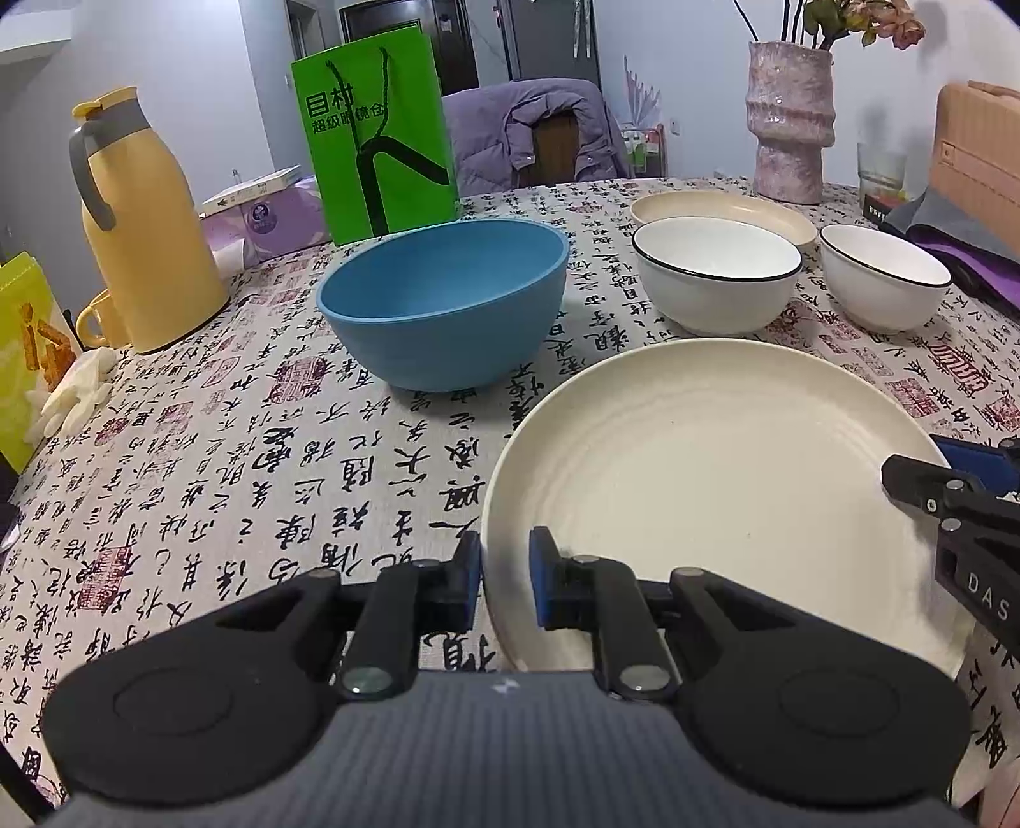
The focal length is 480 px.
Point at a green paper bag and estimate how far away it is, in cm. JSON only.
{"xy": [370, 102], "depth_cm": 48.3}
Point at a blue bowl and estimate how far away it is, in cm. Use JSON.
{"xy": [419, 317], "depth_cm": 21.3}
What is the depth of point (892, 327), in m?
0.262
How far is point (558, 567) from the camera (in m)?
0.109
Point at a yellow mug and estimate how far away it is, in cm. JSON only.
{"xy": [115, 334], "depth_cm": 49.2}
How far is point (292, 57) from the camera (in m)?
2.402
